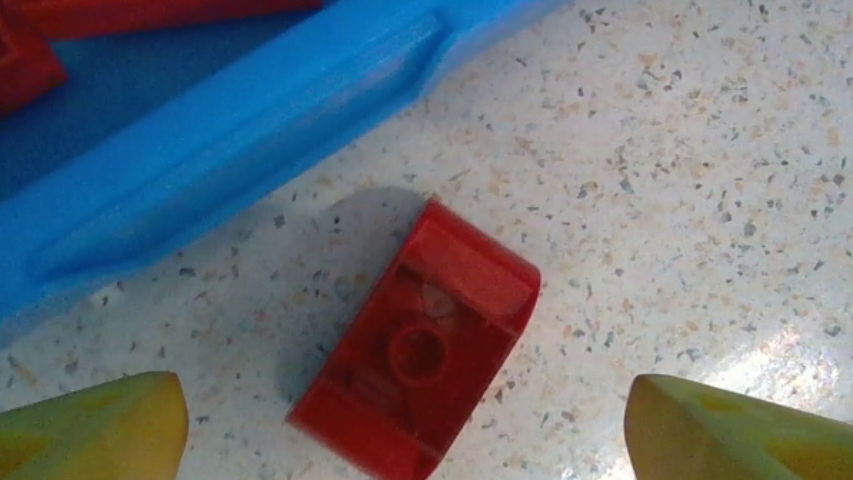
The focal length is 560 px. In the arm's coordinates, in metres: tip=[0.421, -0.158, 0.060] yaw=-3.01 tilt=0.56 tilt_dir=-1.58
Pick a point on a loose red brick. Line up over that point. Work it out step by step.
Loose red brick: at (416, 343)
Spot straight below the gripper: (393, 370)
Error right in the image ~ 0.005 m
Error up in the image ~ 0.006 m
Image right, in the arm's axes = (cos(yaw), sin(yaw)) = (cos(-3.01), sin(-3.01)) = (-0.991, -0.131)
Image up, in the arm's axes = (-sin(yaw), cos(yaw)) = (0.131, -0.991)
Move = error right * image right + error up * image up = 0.005 * (-0.991, -0.131) + 0.006 * (0.131, -0.991) = (-0.004, -0.007) m
Goal = tip + move = (0.421, -0.158) + (-0.004, -0.007) = (0.417, -0.165) m
Distance to move = sqrt((-0.004)**2 + (-0.007)**2) = 0.008 m
Lined up before the move (within 0.02 m)? 0.008 < 0.02, so yes
